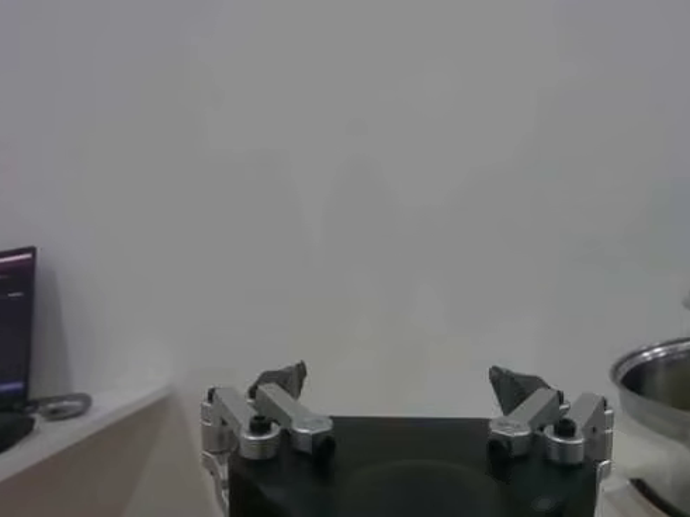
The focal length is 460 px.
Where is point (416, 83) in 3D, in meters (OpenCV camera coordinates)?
(0.110, -0.265, 0.695)

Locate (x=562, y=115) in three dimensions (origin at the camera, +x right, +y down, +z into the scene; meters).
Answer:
(0.321, -0.210, 0.655)

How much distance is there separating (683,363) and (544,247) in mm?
275

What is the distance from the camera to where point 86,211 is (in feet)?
2.61

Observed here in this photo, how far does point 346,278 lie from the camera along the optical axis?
28.18 inches

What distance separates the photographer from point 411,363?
69.8 cm

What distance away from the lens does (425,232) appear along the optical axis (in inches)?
27.30

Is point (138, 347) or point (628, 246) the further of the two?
point (138, 347)

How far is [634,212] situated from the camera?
63.6 centimetres

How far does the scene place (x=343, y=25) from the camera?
0.71 meters

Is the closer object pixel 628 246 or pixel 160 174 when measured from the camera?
pixel 628 246

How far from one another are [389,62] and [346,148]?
0.15 meters

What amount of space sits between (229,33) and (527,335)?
0.66 m

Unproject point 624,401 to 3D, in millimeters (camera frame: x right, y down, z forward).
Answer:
(208, 106, 325)

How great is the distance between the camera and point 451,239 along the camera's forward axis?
68.6 centimetres

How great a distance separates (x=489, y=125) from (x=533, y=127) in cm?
6.4

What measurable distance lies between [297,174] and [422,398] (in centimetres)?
39.4

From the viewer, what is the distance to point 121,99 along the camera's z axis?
784mm

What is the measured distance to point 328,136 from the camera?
0.72m

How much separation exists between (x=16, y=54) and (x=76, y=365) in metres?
0.53

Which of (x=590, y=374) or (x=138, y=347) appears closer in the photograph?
(x=590, y=374)
